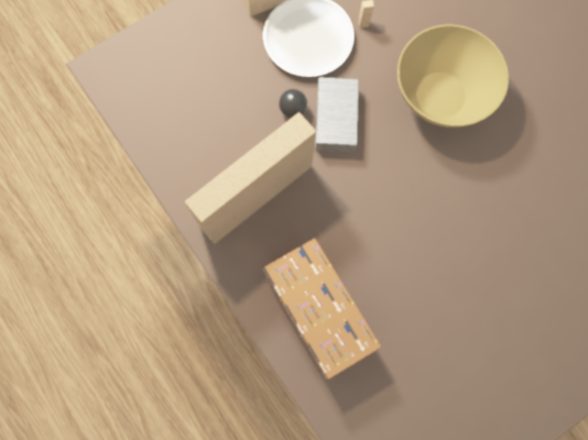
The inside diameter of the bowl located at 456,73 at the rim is 0.154 meters.
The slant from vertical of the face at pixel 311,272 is 90 degrees.
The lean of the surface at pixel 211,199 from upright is 90 degrees.
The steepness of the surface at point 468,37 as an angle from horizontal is 69 degrees.
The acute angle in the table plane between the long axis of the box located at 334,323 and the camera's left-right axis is 60 degrees.
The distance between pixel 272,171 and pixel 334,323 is 0.213 meters.
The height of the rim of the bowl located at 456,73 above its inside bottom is 0.060 meters.
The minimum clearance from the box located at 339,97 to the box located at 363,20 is 0.106 meters.
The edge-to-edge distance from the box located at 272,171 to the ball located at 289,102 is 0.044 meters.
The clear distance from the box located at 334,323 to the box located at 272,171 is 0.080 meters.
